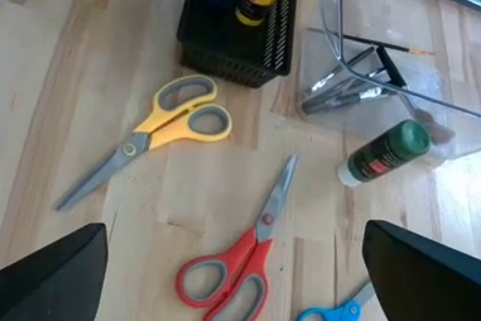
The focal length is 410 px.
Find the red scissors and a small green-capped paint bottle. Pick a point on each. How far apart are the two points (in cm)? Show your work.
Red scissors: pixel (239, 263), depth: about 35.5 cm
Small green-capped paint bottle: pixel (402, 144), depth: about 34.2 cm
Offset across the image: about 16.9 cm
Depth offset = 35.5 - 34.2 = 1.3 cm
Straight-line distance = sqrt(offset across the image^2 + depth offset^2) = sqrt(16.9^2 + 1.3^2) = 16.9 cm
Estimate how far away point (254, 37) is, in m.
0.461
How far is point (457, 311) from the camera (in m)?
0.074
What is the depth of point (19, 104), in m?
0.356
